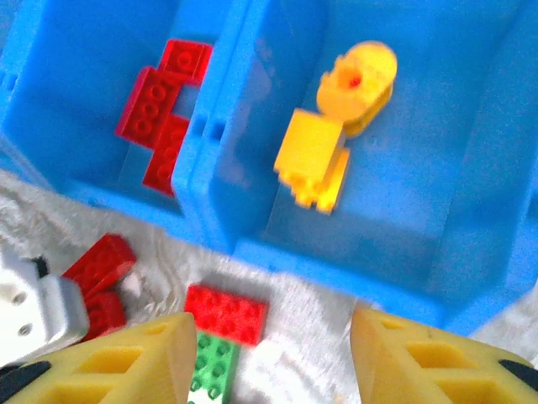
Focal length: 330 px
Compared with the yellow brick @ [356, 90], the red lego @ [234, 317] sits to the left in the photo.
The way the yellow brick @ [356, 90] must go, vertically in the frame, to land at the red lego @ [234, 317] is down.
